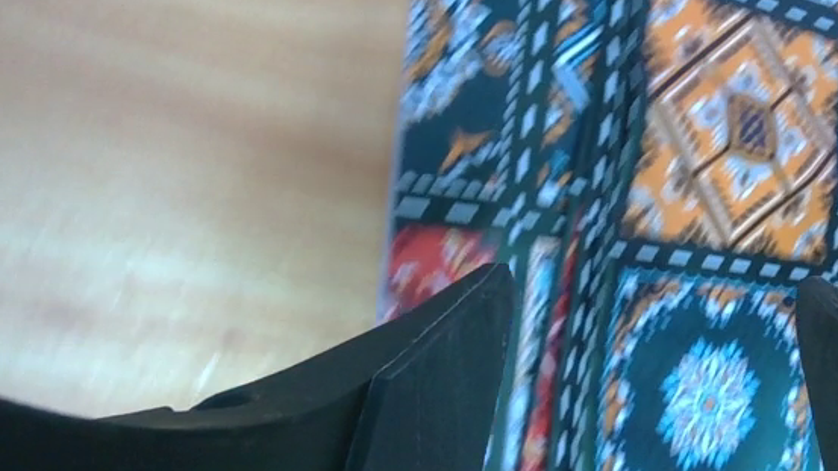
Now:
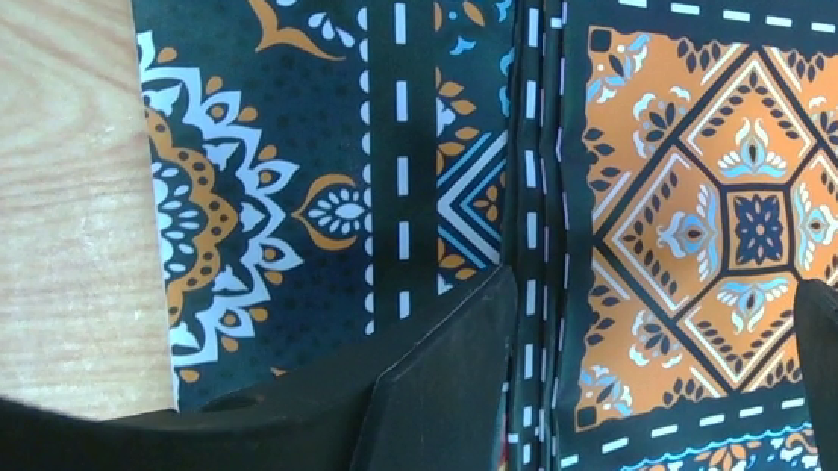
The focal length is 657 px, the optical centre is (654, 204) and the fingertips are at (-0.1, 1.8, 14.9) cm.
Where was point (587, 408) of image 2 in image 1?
[630, 221]
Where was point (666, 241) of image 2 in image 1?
[693, 113]
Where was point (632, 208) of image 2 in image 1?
[673, 89]
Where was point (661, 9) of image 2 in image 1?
out of view
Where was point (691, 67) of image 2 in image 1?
[714, 17]
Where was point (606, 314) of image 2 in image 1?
[653, 149]
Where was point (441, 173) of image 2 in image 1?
[560, 43]
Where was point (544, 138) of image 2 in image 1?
[625, 33]
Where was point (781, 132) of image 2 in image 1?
[768, 73]
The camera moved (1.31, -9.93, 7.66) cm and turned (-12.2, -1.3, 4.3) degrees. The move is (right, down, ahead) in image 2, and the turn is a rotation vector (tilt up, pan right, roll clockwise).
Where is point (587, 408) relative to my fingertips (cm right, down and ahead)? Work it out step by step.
In image 1: (630, 221)
Lens distortion: small
With the camera's turn undone = (630, 221) rotated by (12.2, 1.3, -4.3) degrees = (641, 81)
Shift in y = 81 - 408 = -327 px
Pixels from centre = 81 - 204 = -123 px
Depth = (focal length * move down - pixels from centre * move ahead) / shift = (657 * (-9.93) - (-123) * 7.66) / (-327) = (-6524.01 - (-942.18)) / (-327) = -5581.83 / (-327) = 17.1 cm
Right of the camera = (x - centre x) * depth / focal length = (587 - 654) * 17.1 / 657 = -1.7 cm
Down from the camera = (y - centre y) * depth / focal length = (408 - 204) * 17.1 / 657 = 5.3 cm
From the fingertips = (right, down, depth) - fingertips = (-1.7, 5.3, 17.1) - (-0.1, 1.8, 14.9) = (-1.6, 3.5, 2.2) cm
Between the fingers? no
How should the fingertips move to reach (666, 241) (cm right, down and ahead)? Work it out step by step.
In image 1: (693, 113)
Lens distortion: small
With the camera's turn undone = (693, 113) rotated by (12.2, 1.3, -4.3) degrees = (698, -40)
Shift in y = -40 - 241 = -281 px
Pixels from centre = -40 - 204 = -244 px
Depth = (focal length * move down - pixels from centre * move ahead) / shift = (657 * (-9.93) - (-244) * 7.66) / (-281) = (-6524.01 - (-1869.04)) / (-281) = -4654.97 / (-281) = 16.6 cm
Right of the camera = (x - centre x) * depth / focal length = (666 - 654) * 16.6 / 657 = 0.3 cm
Down from the camera = (y - centre y) * depth / focal length = (241 - 204) * 16.6 / 657 = 0.9 cm
From the fingertips = (right, down, depth) - fingertips = (0.3, 0.9, 16.6) - (-0.1, 1.8, 14.9) = (0.4, -0.9, 1.7) cm
Between the fingers? no
